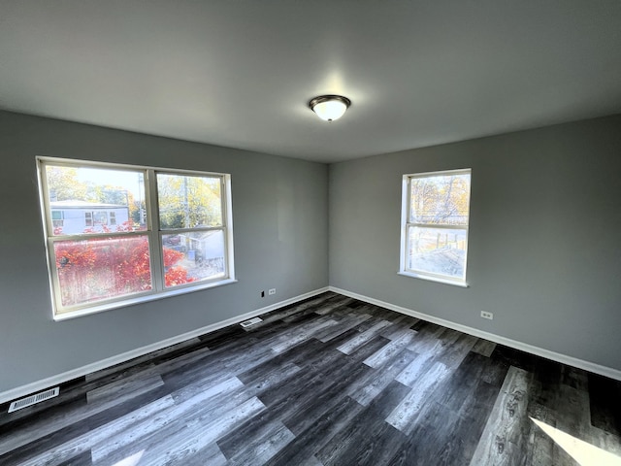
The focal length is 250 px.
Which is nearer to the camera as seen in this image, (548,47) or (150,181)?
(548,47)

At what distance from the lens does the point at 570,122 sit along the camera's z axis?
2496 millimetres

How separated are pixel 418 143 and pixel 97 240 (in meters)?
3.92

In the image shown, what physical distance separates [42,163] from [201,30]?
236 centimetres

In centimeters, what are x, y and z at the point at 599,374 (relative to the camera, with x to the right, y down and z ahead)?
(283, 138, 245)

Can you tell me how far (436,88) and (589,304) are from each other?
2671mm

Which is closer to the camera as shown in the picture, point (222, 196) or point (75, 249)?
point (75, 249)

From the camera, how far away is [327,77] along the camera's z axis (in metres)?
1.64

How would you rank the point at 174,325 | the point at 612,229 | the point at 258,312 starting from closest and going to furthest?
the point at 612,229 → the point at 174,325 → the point at 258,312

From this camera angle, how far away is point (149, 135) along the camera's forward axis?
9.30 ft

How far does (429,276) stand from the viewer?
12.1 ft

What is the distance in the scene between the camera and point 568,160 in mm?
2527

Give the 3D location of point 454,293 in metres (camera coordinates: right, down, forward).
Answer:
(1.95, 0.82, 3.38)

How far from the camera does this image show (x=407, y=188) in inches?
151

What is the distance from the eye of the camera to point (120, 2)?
102 centimetres

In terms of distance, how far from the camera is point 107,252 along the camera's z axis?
2693 mm

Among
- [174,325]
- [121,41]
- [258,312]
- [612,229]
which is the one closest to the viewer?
[121,41]

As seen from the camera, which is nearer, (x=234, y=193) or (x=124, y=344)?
(x=124, y=344)

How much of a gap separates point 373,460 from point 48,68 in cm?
319

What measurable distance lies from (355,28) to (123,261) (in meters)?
3.11

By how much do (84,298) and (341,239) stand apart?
3670 millimetres

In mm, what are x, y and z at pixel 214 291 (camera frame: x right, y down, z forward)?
(-1311, 805, 3430)

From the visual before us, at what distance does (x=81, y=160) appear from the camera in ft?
8.09
